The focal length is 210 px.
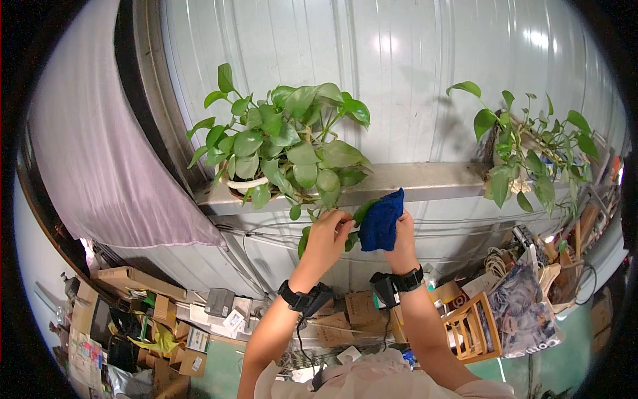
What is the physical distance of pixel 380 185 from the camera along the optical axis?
1.401 ft

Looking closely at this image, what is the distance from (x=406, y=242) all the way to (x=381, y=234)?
4.5cm

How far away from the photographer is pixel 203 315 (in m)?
1.001

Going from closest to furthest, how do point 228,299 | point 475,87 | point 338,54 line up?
point 475,87 → point 338,54 → point 228,299

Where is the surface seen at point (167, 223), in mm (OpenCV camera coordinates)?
(-478, 60, 477)

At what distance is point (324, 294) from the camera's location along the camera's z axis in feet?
1.147

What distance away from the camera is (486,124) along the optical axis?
254 millimetres

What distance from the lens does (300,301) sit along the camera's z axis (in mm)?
302

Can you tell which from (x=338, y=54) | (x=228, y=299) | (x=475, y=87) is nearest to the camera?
(x=475, y=87)

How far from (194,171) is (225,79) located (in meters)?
0.425

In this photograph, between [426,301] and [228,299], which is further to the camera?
[228,299]

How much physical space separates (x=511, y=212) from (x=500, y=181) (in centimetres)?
71.7

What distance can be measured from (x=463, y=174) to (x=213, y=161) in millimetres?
554

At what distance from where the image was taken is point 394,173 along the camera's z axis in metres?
0.452

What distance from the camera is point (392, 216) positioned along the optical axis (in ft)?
1.091

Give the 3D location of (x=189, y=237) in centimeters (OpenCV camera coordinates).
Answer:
(-41.0, 10.0, 50.7)

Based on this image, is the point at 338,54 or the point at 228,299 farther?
the point at 228,299

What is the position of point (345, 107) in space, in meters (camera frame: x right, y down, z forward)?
(0.029, -0.145, 0.283)

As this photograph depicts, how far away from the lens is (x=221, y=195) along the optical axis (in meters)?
0.447

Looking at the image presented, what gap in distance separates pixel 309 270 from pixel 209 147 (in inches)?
9.64

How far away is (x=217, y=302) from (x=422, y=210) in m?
1.177

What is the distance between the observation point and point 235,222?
62.5cm
